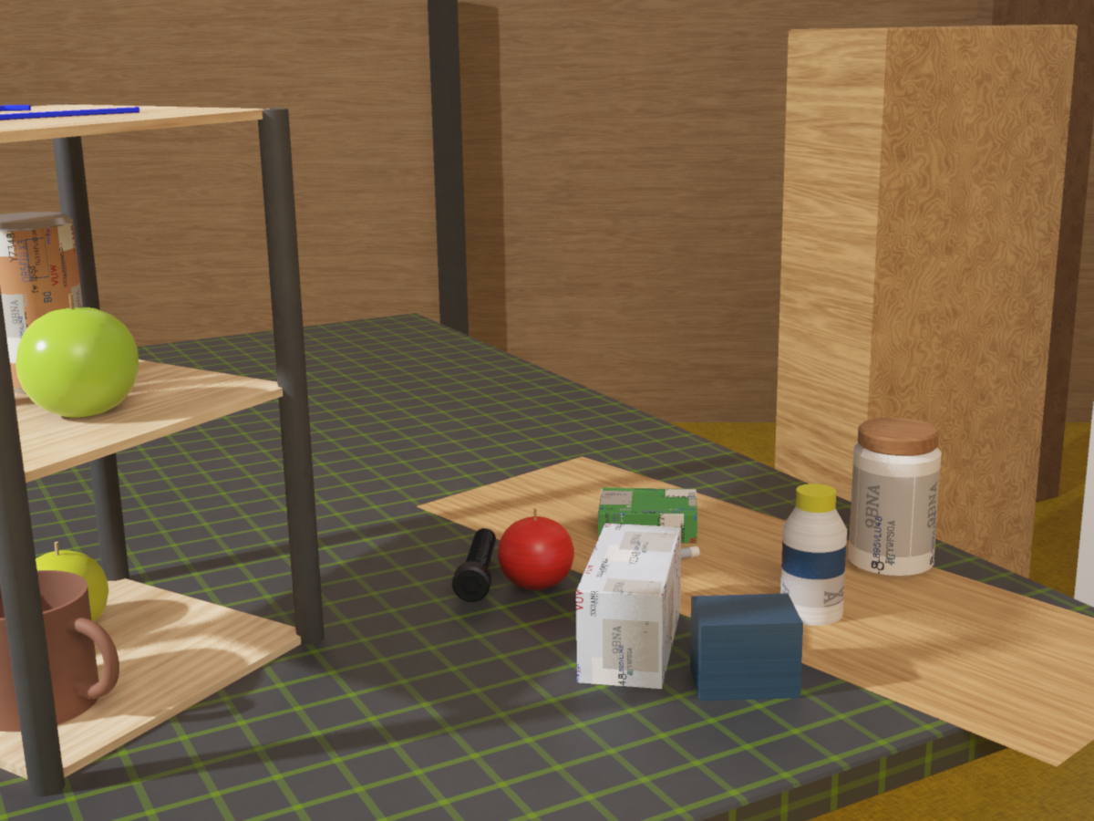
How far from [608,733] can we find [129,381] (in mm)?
393

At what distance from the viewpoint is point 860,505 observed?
3.652 feet

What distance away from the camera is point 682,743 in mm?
866

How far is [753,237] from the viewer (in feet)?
13.88

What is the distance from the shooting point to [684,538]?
120.0 centimetres

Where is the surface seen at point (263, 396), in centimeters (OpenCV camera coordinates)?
(-20.1, -1.0, 94.6)

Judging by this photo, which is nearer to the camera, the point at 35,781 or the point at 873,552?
the point at 35,781

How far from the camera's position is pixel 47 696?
2.647 ft

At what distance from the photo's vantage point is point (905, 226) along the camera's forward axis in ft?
7.37

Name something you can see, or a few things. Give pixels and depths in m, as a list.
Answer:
- bottle (814,555): 1.017 m

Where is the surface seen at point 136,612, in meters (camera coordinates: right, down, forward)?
(-0.326, 0.160, 1.063)

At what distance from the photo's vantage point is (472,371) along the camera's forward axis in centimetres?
181.9

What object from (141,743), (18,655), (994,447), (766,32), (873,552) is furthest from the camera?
(766,32)

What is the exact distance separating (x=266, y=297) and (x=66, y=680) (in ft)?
11.73

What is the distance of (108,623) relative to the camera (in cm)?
104.4

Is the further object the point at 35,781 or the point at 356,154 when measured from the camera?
the point at 356,154

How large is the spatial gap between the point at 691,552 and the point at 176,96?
3491 mm

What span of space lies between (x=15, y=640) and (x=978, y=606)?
0.71 metres
